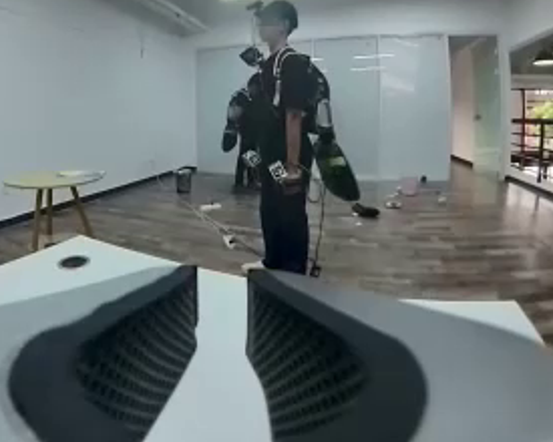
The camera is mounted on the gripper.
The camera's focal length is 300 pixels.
Prompt: Seen from the camera, which is farther off, the spot at (x=163, y=219) or the spot at (x=387, y=262)?
1) the spot at (x=163, y=219)
2) the spot at (x=387, y=262)
Response: 1

Prompt: How far from the spot at (x=55, y=29) is the spot at (x=163, y=219)?
1) 7 ft
2) 3 ft
3) 15 ft
Response: 1

Prompt: Not the pixel distance, the real one: how far is the spot at (x=183, y=258) from the spot at (x=91, y=215)? (in feet) Round it.
Response: 4 ft

Prompt: Is the spot at (x=55, y=29) less than 3 ft away from where the picture was taken?
1) Yes
2) No
Response: 2

